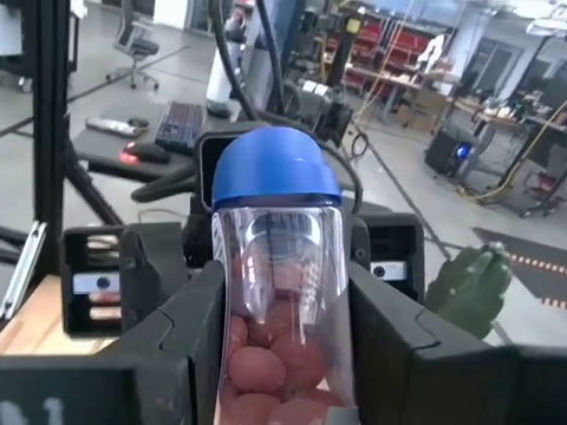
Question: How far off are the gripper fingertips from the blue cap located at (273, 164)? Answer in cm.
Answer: 3.4 cm

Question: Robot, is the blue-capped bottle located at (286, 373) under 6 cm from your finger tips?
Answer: Yes

